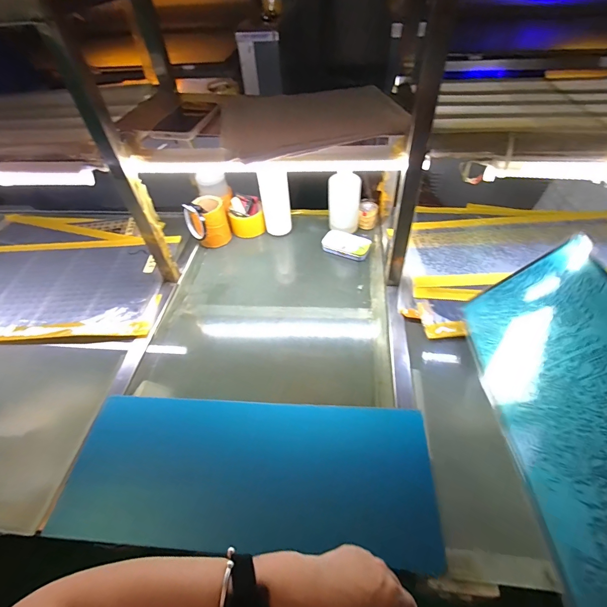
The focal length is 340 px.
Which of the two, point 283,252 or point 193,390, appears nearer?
point 193,390

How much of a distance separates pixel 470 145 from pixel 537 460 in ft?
1.492

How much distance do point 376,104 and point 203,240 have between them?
0.484 m

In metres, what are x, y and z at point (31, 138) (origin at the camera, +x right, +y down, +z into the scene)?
(-0.860, -0.522, 1.068)

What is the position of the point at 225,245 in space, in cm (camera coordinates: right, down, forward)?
(-20.3, -15.2, 87.9)

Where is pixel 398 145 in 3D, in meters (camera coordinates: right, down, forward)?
(0.158, -0.263, 0.561)

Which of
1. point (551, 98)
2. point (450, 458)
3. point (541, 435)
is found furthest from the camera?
point (450, 458)

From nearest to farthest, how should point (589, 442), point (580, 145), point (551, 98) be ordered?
point (589, 442) < point (580, 145) < point (551, 98)

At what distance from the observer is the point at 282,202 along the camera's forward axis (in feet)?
2.732

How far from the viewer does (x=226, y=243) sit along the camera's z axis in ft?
2.876

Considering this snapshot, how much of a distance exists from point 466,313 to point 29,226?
109.4cm

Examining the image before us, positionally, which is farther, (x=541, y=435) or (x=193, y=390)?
(x=193, y=390)

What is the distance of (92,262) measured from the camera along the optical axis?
2.673 feet

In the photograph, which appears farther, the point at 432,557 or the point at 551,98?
the point at 551,98

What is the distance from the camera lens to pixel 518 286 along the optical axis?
56.4cm

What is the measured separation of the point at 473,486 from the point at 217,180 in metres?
0.940

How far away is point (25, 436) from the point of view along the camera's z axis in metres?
0.567

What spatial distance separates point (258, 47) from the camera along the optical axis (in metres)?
1.323

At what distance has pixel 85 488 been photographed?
0.498 metres

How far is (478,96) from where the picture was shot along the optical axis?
650 mm

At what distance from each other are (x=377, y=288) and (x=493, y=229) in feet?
1.179

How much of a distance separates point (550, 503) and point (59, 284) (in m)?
0.958

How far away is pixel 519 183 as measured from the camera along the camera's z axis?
4.359 feet
